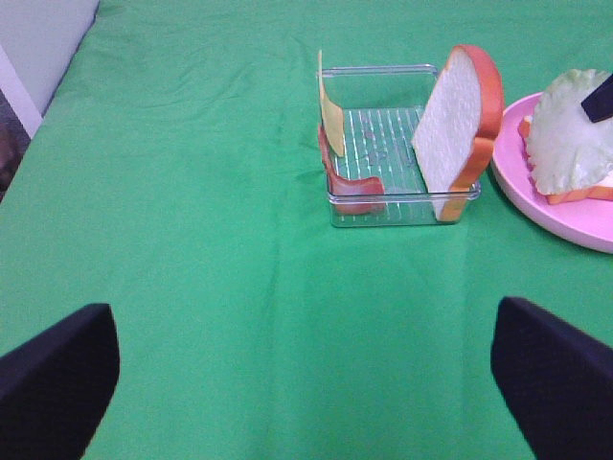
Operator: Pulling the bread slice at (461, 122) toward the side edge of the photo it's farthest from: left or right? Return JSON.
Robot: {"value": "left"}
Operator: Moving the round pink plate at (584, 222) away from the photo's centre by pulling: which side is the puller on, left or right? Return JSON.
Robot: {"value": "right"}
